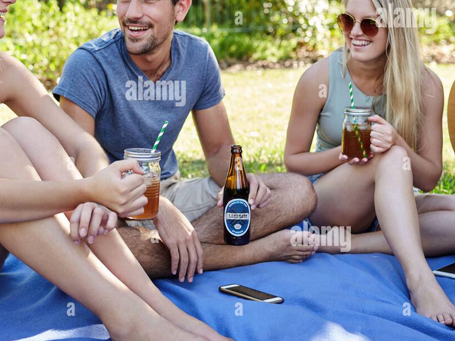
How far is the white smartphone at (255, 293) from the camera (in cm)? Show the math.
Edges: (220, 286), (282, 302)
Real span across the line of sight ~ 27.7 cm
Span in the image = sqrt((282 - 220)**2 + (302 - 286)**2) = 64 px
Focal length ~ 670 px
Distance from the camera = focal length * real span / span in the image = 670 * 27.7 / 64 = 290.0 cm
